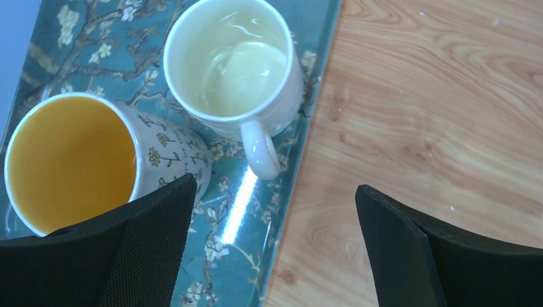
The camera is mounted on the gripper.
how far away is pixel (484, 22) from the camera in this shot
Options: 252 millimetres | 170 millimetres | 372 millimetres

252 millimetres

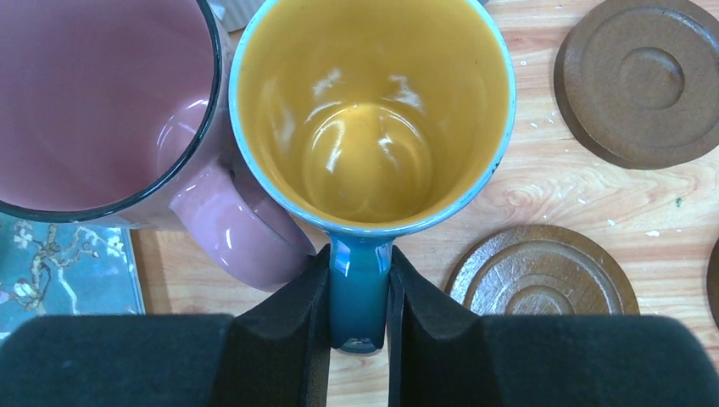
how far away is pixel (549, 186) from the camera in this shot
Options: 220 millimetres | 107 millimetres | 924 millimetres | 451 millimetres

220 millimetres

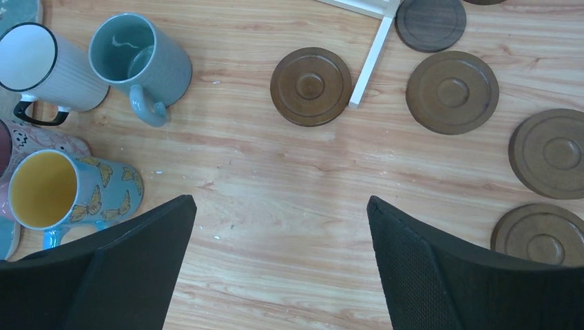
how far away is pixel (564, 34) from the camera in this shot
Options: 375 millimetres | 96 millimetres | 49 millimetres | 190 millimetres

375 millimetres

